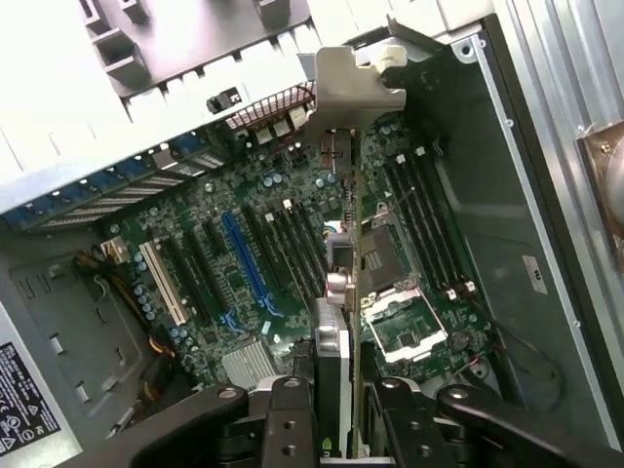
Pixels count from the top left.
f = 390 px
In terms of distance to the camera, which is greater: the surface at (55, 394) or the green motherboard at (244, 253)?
The green motherboard at (244, 253).
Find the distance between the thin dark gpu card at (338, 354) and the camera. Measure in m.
0.126 m.
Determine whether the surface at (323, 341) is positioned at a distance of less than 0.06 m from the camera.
No.
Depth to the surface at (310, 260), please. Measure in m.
0.381 m.
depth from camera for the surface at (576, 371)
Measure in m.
0.267 m.
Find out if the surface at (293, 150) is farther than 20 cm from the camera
Yes.
